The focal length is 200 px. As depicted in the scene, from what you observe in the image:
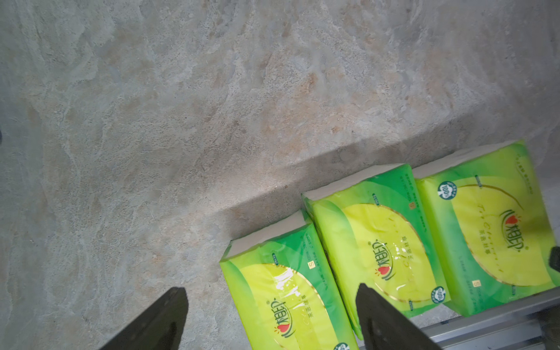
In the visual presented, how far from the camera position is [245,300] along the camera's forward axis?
17.4cm

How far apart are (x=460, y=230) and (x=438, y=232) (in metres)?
0.018

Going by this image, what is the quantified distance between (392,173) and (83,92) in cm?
35.1

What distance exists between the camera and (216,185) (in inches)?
9.37

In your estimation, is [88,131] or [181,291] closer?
[181,291]

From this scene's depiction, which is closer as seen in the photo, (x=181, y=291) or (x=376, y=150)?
(x=181, y=291)

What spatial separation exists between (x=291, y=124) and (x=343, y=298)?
0.178 metres

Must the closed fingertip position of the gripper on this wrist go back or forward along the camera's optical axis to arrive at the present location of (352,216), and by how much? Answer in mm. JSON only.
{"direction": "forward", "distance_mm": 76}

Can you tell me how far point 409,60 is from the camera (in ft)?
0.746

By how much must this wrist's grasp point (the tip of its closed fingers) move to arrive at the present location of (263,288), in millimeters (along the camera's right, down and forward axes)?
(-8, 36, 77)

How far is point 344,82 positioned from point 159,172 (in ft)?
0.798

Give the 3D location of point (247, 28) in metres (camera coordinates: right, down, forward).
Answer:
(-0.030, -0.169, 0.228)

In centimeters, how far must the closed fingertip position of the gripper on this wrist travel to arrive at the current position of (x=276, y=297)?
8.9

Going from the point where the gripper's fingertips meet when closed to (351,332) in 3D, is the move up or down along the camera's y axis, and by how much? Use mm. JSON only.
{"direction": "down", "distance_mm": 77}

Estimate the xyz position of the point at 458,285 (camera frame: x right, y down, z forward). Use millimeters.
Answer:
(172, 88, 180)

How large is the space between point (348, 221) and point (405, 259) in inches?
2.40

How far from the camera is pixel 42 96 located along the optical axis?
234 mm

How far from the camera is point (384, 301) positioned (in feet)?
0.260

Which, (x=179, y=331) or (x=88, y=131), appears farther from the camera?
(x=88, y=131)

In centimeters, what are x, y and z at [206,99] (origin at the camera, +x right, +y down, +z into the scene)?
(-7.9, -9.4, 23.3)

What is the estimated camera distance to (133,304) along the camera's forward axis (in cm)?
24.6

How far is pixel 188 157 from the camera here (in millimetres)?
237

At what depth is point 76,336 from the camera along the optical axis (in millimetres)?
249

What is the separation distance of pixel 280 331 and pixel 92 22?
1.234 ft

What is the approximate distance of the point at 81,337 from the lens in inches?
9.82
